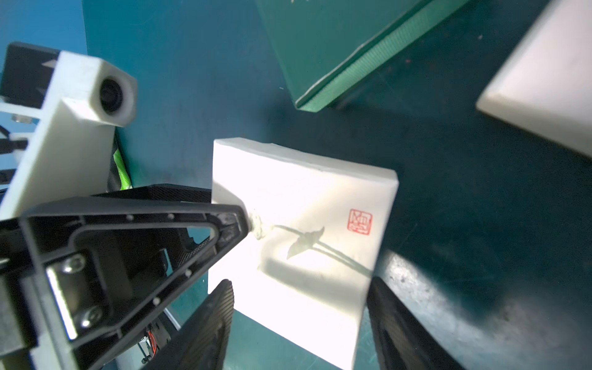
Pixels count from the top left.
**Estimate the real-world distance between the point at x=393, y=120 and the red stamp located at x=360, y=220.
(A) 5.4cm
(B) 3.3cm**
(A)

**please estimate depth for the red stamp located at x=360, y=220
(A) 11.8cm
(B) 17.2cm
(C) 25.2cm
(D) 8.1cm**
(D)

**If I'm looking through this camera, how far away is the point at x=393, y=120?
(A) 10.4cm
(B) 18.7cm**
(A)

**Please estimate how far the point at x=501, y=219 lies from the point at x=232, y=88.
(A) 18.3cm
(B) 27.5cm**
(A)

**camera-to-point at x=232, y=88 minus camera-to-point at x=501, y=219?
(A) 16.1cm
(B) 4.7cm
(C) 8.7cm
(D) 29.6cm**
(C)

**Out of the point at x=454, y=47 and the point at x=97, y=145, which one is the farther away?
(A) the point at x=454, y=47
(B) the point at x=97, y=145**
(B)

